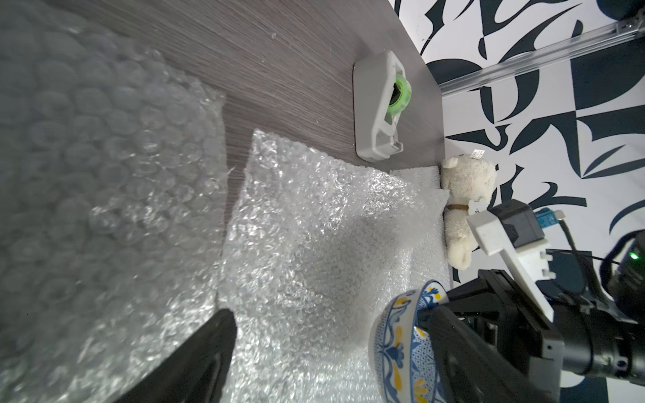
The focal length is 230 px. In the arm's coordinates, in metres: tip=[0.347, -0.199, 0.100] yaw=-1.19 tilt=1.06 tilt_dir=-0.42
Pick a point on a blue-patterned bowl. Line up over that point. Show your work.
Blue-patterned bowl: at (401, 354)
Spot straight below the gripper: (229, 294)
Gap right in the picture ≈ 0.090 m
Gap up in the picture ≈ -0.044 m
Picture right, in the arm's axes = (cos(yaw), sin(yaw)) = (cos(-1.19), sin(-1.19)) = (0.372, -0.928)
Picture up, in the arm's axes = (-sin(yaw), cos(yaw)) = (0.928, 0.372)
Move = gap right * picture right + gap up * picture up = 0.090 * (0.372, -0.928) + (-0.044) * (0.928, 0.372) = (-0.007, -0.100) m
Goal = tip + move = (0.347, -0.199) + (-0.007, -0.100) = (0.340, -0.299) m
Length of the move = sqrt((-0.007)^2 + (-0.100)^2) = 0.100 m
Lined up to begin with (within 0.02 m)? 0.100 >= 0.02, so no
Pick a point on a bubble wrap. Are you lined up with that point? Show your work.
Bubble wrap: at (330, 225)
Spot straight below the gripper: (229, 294)
Gap right in the picture ≈ 0.102 m
Gap up in the picture ≈ 0.045 m
Picture right, in the arm's axes = (cos(yaw), sin(yaw)) = (cos(-1.19), sin(-1.19)) = (0.372, -0.928)
Picture up, in the arm's axes = (-sin(yaw), cos(yaw)) = (0.928, 0.372)
Move = gap right * picture right + gap up * picture up = 0.102 * (0.372, -0.928) + 0.045 * (0.928, 0.372) = (0.080, -0.078) m
Goal = tip + move = (0.347, -0.199) + (0.080, -0.078) = (0.427, -0.277) m
Length of the move = sqrt(0.080^2 + (-0.078)^2) = 0.112 m
Lined up (within 0.02 m)? 0.112 >= 0.02, so no
